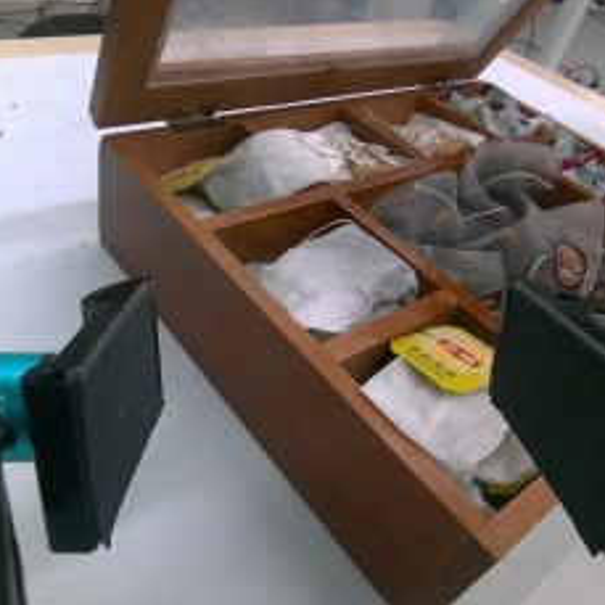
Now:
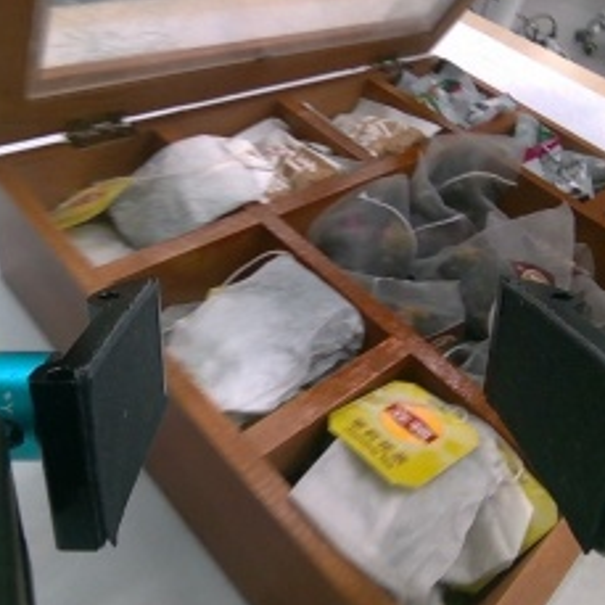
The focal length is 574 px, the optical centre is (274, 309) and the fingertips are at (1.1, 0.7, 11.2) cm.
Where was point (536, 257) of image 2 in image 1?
[570, 240]
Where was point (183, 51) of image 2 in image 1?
[270, 57]
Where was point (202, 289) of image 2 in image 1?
[281, 246]
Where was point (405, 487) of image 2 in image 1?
[455, 392]
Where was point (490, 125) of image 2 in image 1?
[530, 137]
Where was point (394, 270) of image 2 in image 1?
[445, 244]
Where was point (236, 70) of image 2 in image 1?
[311, 77]
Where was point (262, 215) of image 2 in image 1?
[333, 192]
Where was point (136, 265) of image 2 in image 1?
[229, 220]
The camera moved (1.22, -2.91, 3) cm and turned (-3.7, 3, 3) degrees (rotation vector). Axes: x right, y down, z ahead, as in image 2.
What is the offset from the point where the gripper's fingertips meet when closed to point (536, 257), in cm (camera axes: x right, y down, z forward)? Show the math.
In image 1: (570, 240)
Lens distortion: small
Without the rotation = (570, 240) rotated by (3.7, -3, -3) degrees = (531, 190)
Disparity in y = 190 - 257 = -67 px
Pixels from centre = 190 - 309 = -119 px
Depth = (focal length * move down - pixels from centre * move ahead) / disparity = (574 * (-2.91) - (-119) * 3) / (-67) = (-1670.34 - (-357)) / (-67) = -1313.34 / (-67) = 19.6 cm
Right of the camera = (x - centre x) * depth / focal length = (536 - 274) * 19.6 / 574 = 8.9 cm
Down from the camera = (y - centre y) * depth / focal length = (257 - 309) * 19.6 / 574 = -1.8 cm
From the fingertips = (right, down, depth) - fingertips = (8.9, -1.8, 19.6) - (1.1, 0.7, 11.2) = (7.8, -2.5, 8.4) cm
Is that point where the fingertips would close? no
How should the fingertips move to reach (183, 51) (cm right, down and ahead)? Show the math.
In image 1: (270, 57)
Lens distortion: small
Without the rotation = (270, 57) rotated by (3.7, -3, -3) degrees = (225, 12)
Disparity in x = 225 - 183 = 42 px
Pixels from centre = 225 - 274 = -49 px
Depth = (focal length * move right - pixels from centre * move ahead) / disparity = (574 * 1.22 - (-49) * 3) / 42 = (700.28 - (-147)) / 42 = 847.28 / 42 = 20.2 cm
Right of the camera = (x - centre x) * depth / focal length = (183 - 274) * 20.2 / 574 = -3.2 cm
Down from the camera = (y - centre y) * depth / focal length = (51 - 309) * 20.2 / 574 = -9.1 cm
From the fingertips = (right, down, depth) - fingertips = (-3.2, -9.1, 20.2) - (1.1, 0.7, 11.2) = (-4.3, -9.8, 9.0) cm
Is that point where the fingertips would close? no
